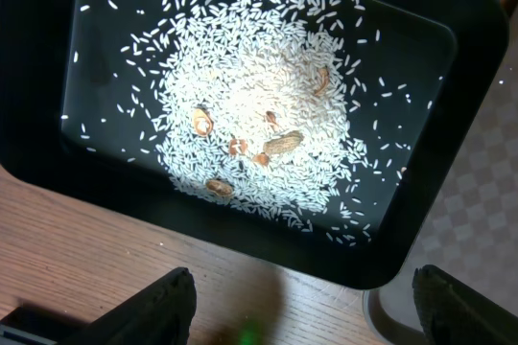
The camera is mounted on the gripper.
[request] If I want the fingers aimed exactly at the black tray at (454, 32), how do I shift them without going forward?
[reply] Translate 9.6 cm to the right and 6.6 cm up.
[request] Robot self-check: advance 9 cm in gripper direction; still short of the black tray? Yes or no?
[reply] yes
